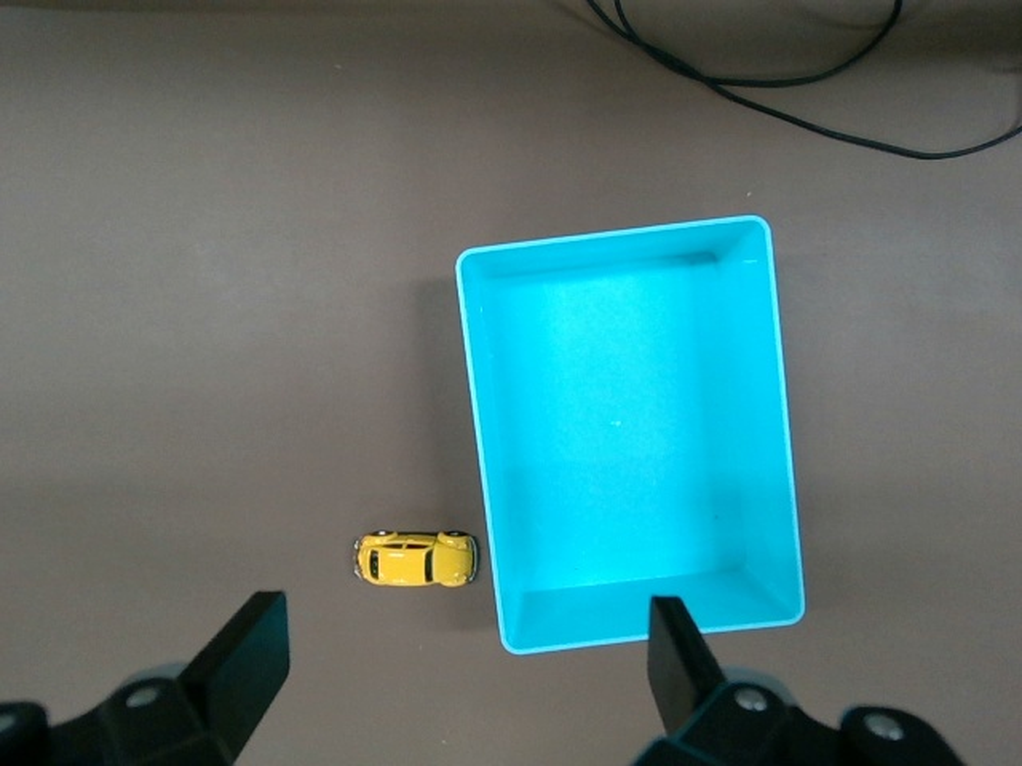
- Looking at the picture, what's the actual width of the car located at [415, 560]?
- 0.046 m.
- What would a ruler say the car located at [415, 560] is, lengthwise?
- 0.113 m.
